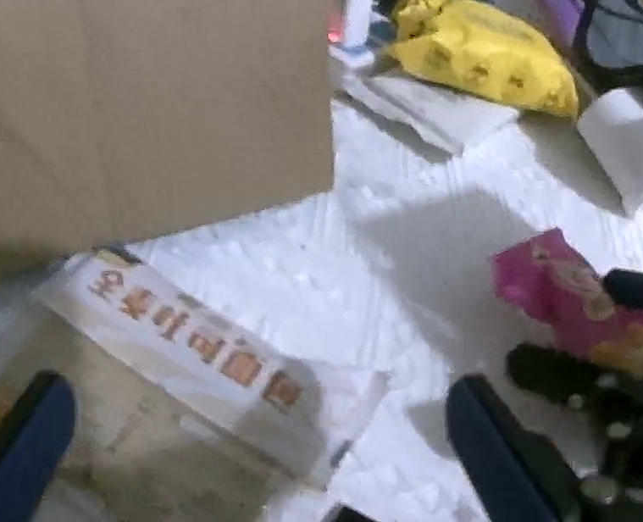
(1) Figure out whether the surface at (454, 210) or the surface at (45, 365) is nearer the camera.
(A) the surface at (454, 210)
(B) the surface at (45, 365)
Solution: (B)
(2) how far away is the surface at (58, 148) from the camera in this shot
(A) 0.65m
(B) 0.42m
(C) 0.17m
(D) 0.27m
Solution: (C)
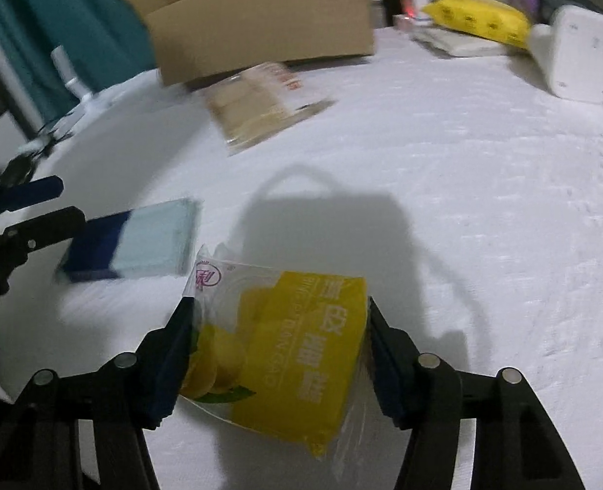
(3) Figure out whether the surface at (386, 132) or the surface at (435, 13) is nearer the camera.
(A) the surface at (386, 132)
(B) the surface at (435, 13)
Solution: (A)
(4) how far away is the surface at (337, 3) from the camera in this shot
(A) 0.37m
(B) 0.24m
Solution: (B)
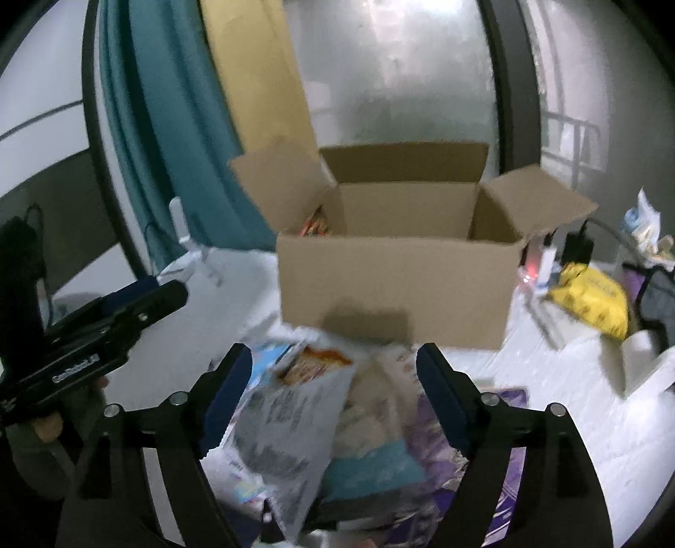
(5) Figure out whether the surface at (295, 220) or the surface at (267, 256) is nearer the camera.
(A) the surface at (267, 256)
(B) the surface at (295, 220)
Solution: (B)
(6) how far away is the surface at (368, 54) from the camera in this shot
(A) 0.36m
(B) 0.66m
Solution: (A)
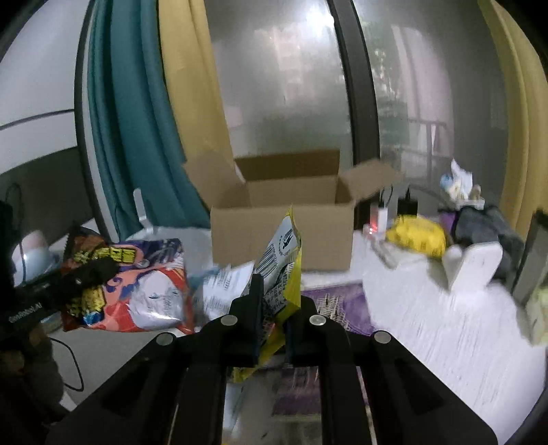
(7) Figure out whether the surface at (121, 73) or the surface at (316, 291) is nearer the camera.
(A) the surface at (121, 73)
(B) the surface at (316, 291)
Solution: (B)
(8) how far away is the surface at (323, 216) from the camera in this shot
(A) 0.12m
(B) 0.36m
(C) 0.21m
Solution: (B)
